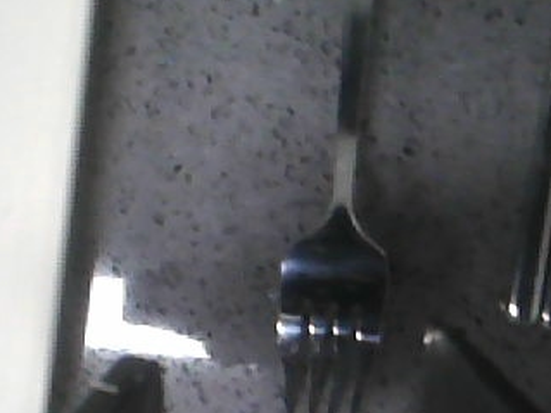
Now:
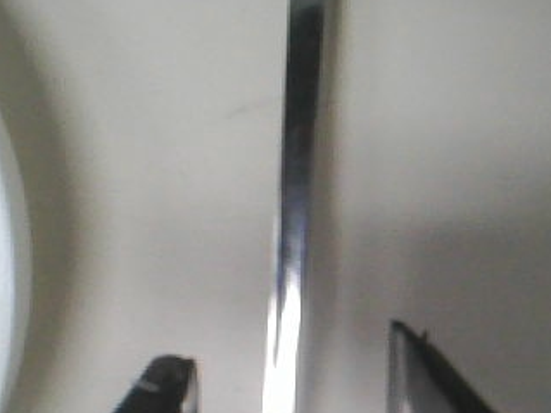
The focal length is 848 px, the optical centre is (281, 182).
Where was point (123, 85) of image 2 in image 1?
out of view
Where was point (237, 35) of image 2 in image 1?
out of view
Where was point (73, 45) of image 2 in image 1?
out of view
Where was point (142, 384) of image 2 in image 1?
on the gripper
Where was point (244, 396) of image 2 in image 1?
out of view
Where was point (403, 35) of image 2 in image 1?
out of view
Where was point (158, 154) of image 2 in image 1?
out of view
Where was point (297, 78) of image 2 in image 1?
out of view
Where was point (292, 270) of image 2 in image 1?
out of view
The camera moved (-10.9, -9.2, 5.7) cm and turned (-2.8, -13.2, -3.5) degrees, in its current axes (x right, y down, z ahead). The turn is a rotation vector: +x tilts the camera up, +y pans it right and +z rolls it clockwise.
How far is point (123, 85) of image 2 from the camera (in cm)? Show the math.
In image 1: out of view, so can't triangulate
Depth ≈ 18.3 cm
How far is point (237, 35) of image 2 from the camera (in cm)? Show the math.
In image 1: out of view, so can't triangulate
Depth ≈ 17.6 cm
